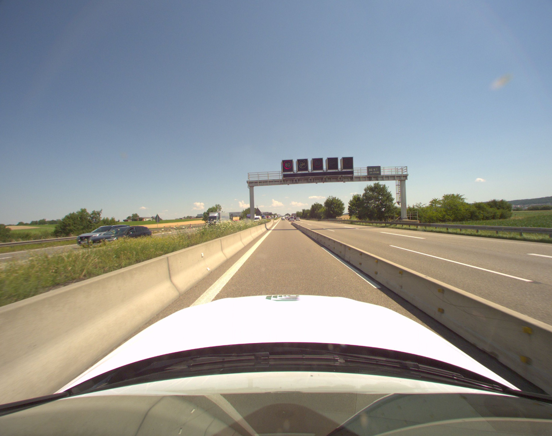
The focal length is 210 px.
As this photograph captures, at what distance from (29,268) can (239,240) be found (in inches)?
310

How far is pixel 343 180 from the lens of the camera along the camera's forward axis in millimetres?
26734

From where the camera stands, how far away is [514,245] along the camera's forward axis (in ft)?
33.1

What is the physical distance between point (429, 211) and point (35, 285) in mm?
72176

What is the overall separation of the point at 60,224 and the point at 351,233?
58.1m

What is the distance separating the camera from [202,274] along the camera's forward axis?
5205 mm

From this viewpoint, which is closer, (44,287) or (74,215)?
(44,287)

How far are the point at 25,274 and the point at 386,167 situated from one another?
96.4 ft

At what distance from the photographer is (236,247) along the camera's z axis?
9.50 metres

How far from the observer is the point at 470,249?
9.14 m

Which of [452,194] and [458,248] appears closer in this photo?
[458,248]

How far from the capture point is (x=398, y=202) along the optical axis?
27809mm

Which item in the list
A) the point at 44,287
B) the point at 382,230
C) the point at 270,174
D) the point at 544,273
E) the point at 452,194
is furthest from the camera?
the point at 452,194

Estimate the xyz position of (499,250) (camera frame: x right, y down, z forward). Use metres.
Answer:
(9.36, 1.40, 8.82)

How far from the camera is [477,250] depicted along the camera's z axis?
346 inches

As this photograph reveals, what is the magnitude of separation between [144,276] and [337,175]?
83.2ft

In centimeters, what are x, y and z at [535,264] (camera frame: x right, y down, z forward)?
(766, 142, 618)

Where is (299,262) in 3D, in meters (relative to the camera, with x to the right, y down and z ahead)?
(0.68, 1.54, 6.99)

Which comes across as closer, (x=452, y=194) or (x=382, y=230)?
(x=382, y=230)

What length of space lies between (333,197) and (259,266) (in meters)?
70.6

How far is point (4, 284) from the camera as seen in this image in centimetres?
225

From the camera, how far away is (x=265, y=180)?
88.1 feet

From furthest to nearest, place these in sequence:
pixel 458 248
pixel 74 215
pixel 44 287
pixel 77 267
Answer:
1. pixel 74 215
2. pixel 458 248
3. pixel 77 267
4. pixel 44 287
